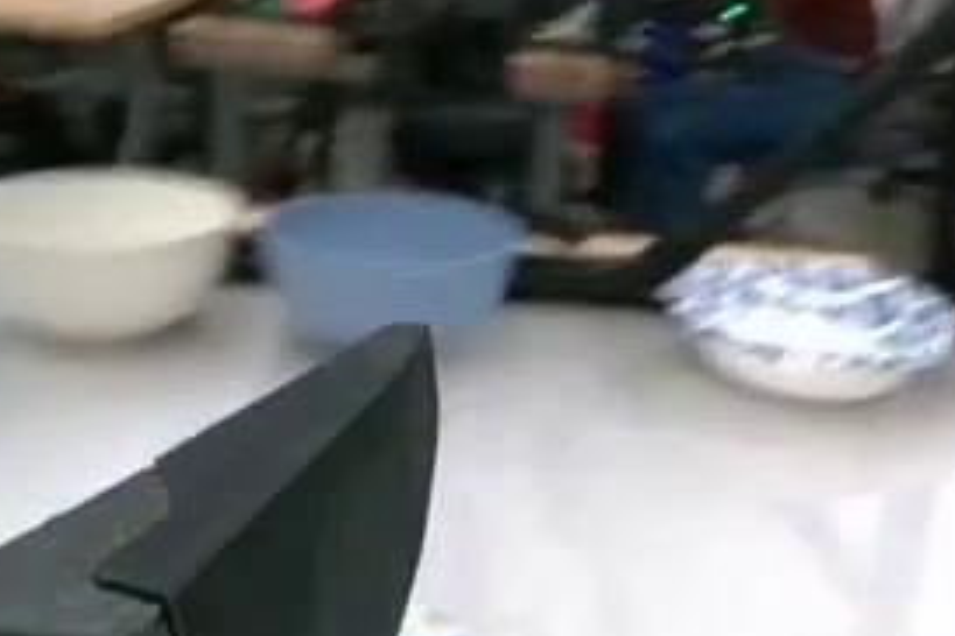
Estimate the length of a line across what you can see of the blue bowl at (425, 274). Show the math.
Real size ≈ 14.1 cm
Opposite edges: (268, 272), (513, 264)
Size in pixels = √((513 − 268)² + (272 − 264)²) = 245 px
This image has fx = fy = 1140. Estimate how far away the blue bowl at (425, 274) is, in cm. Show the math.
Distance = focal length × real size / size in pixels = 1140 × 14.1 / 245 = 65.6 cm
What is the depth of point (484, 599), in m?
0.45
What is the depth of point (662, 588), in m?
0.48
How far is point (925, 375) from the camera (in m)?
0.79
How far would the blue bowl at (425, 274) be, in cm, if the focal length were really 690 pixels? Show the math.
Distance = focal length × real size / size in pixels = 690 × 14.1 / 245 = 39.7 cm
